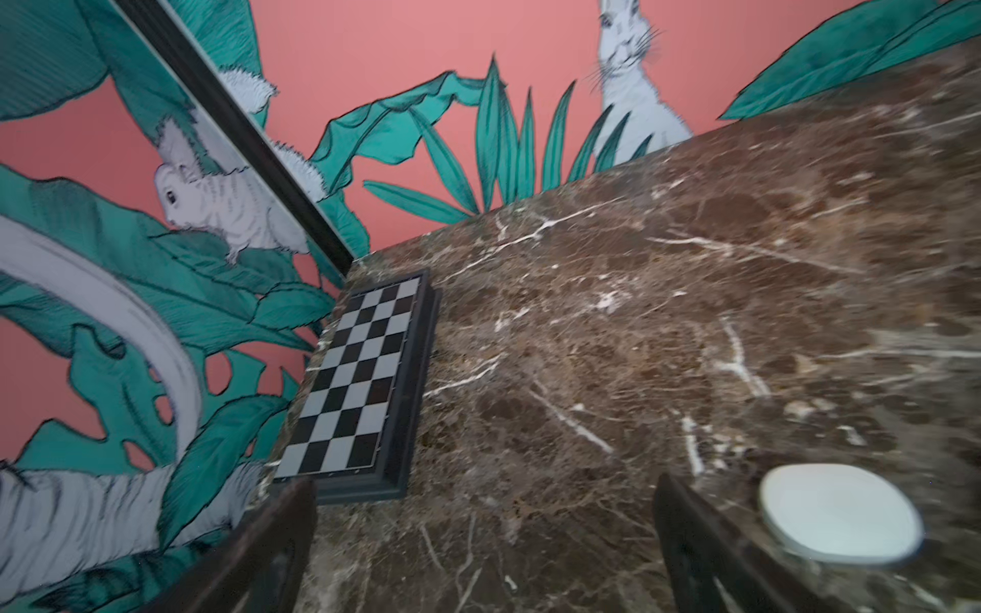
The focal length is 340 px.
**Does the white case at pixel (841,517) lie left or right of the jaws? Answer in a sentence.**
The lateral correction needed for the white case at pixel (841,517) is to the right.

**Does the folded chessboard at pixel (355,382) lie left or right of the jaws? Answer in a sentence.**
The lateral correction needed for the folded chessboard at pixel (355,382) is to the left.

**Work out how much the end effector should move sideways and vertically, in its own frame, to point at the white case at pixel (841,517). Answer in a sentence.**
Move the gripper 18.4 centimetres to the right and 8.4 centimetres down.

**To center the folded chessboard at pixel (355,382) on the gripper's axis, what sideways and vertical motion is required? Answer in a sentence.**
The gripper should go 12.8 centimetres to the left and 15.1 centimetres down.

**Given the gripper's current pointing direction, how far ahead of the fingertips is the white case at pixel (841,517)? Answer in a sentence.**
Along the gripper's pointing direction, the white case at pixel (841,517) lies ahead of the fingertips by 4.5 centimetres.

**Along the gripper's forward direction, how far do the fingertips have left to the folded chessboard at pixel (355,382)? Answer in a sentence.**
The folded chessboard at pixel (355,382) lies ahead of the gripper tips, along the gripper axis, by 22.7 centimetres.

